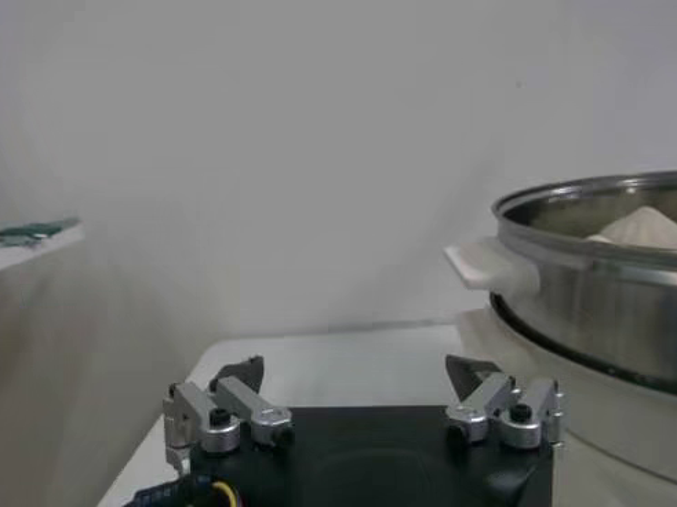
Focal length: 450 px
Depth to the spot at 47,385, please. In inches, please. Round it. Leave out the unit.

30

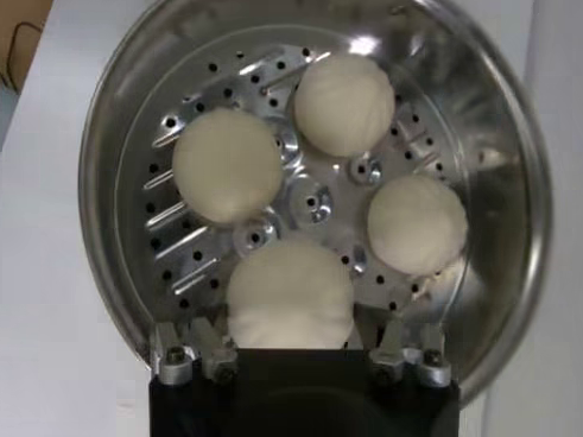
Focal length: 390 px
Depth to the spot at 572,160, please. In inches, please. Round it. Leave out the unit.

21

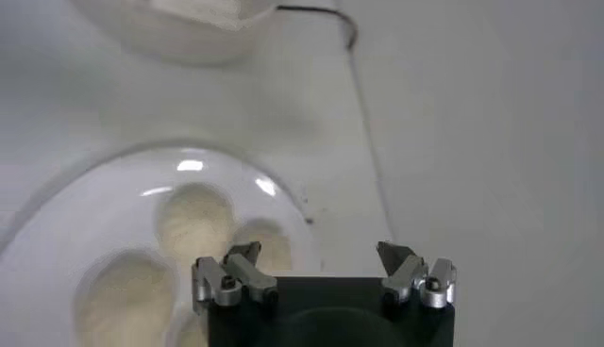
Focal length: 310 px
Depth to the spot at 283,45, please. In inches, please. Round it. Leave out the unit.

19

